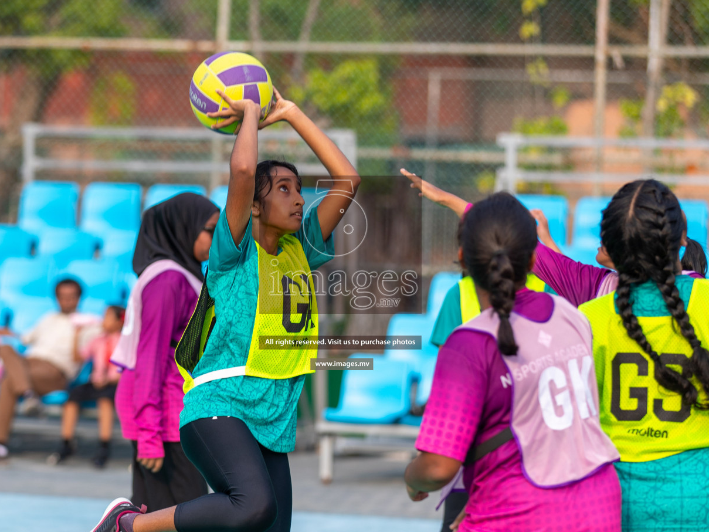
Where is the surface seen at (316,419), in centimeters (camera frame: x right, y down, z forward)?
(-35, 141, 1824)

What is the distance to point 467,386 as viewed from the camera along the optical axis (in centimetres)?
486

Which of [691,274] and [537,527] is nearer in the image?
[537,527]

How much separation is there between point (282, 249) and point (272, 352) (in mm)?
475

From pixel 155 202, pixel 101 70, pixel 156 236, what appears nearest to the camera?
pixel 156 236

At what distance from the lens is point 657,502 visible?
17.7ft

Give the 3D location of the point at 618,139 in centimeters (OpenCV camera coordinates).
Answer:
(251, -120, 1904)

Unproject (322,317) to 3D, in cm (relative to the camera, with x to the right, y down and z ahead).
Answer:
(-30, 48, 1886)

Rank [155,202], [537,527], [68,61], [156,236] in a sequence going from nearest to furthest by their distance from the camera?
[537,527], [156,236], [155,202], [68,61]

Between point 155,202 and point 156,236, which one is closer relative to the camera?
point 156,236

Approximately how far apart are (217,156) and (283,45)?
5.02 ft

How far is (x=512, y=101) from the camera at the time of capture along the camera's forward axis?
31.0 meters

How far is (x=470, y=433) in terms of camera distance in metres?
4.87

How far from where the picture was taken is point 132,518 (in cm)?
702

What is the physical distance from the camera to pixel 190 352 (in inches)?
275

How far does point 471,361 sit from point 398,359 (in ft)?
37.1

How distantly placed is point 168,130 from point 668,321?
16.5 m

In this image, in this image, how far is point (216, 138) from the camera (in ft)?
68.8

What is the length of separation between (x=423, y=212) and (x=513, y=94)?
314 inches

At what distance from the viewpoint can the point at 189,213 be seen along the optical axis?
865cm

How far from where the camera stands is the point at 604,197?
65.6 ft

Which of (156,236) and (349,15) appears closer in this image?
(156,236)

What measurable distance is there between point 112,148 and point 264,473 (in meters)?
22.2
